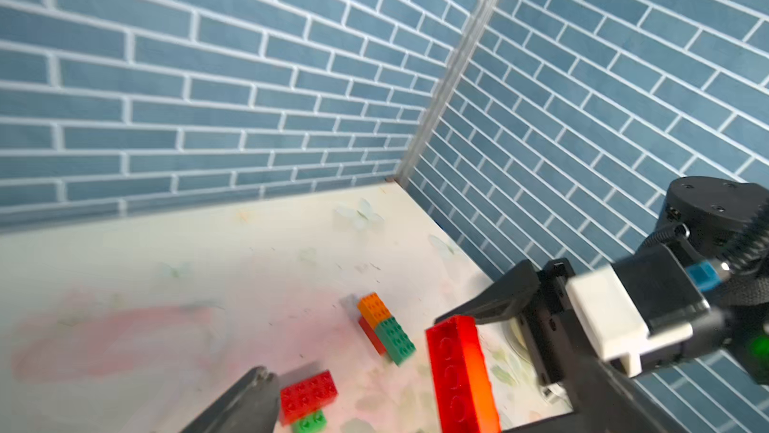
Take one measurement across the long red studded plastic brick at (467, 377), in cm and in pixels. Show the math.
Real size ~ 3.2 cm
Edge pixels: (433, 383), (488, 374)
Apparent size = sqrt((488 - 433)**2 + (383 - 374)**2) = 56 px
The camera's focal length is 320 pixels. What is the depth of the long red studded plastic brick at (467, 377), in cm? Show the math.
Distance from the camera = focal length * real size / apparent size = 320 * 3.2 / 56 = 18.3 cm
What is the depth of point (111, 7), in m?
0.35
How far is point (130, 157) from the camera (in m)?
0.45
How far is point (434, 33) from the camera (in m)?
0.74
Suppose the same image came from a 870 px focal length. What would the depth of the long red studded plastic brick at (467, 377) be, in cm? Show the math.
Distance from the camera = focal length * real size / apparent size = 870 * 3.2 / 56 = 49.7 cm
